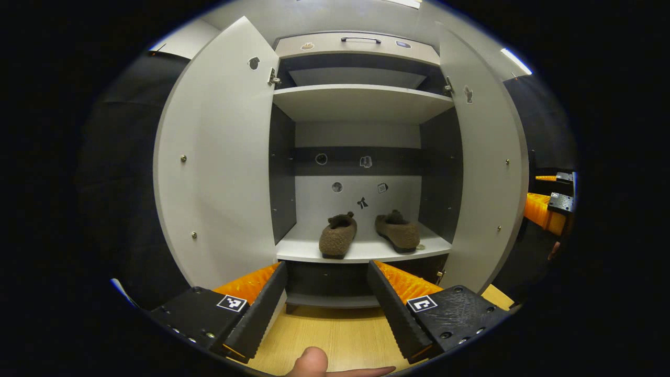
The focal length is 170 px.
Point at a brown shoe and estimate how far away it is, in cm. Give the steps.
Position in the image: (338, 233)
Edges: (324, 228), (352, 241)
Apparent span = √((352 - 324)² + (241 - 228)²) = 31 px
Actual span ≈ 8.3 cm
Depth = focal length × actual span / apparent span = 170 × 8.3 / 31 = 45.5 cm
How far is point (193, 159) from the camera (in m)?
0.15
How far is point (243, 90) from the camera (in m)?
0.22
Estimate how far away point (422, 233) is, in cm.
53.2
